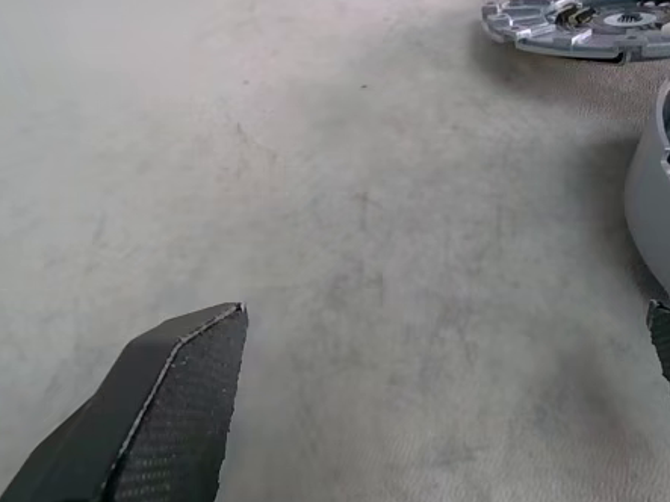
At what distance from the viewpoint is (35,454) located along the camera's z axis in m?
0.06

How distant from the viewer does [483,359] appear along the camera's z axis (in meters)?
0.10

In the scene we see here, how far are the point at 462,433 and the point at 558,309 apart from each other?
0.102ft

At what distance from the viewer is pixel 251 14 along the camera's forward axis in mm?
190

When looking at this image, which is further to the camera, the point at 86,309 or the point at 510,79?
the point at 510,79

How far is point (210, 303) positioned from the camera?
0.12 metres

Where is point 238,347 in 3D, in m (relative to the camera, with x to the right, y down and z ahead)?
(-0.016, 0.016, 0.102)

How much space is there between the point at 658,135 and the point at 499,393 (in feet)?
0.17

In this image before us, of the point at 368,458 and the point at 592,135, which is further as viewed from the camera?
the point at 592,135

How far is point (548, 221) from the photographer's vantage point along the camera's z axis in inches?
4.79

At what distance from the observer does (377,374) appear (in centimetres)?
10.1

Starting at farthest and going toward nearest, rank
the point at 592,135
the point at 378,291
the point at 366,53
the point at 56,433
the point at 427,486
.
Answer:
the point at 366,53 → the point at 592,135 → the point at 378,291 → the point at 427,486 → the point at 56,433

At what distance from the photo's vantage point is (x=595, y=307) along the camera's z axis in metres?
0.11

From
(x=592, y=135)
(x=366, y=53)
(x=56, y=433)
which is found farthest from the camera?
(x=366, y=53)

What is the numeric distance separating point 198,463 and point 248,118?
0.10 m

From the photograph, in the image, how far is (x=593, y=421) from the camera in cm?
9.2

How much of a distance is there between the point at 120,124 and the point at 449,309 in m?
0.10

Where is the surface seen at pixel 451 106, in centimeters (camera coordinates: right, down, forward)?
(3.0, -3.7, 15.1)

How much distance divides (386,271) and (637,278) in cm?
4.8

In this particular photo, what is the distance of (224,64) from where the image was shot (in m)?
0.17

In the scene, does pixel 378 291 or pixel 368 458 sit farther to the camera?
pixel 378 291

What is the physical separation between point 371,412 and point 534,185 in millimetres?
65

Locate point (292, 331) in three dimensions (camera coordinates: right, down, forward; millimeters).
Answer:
(-7, 15, 109)
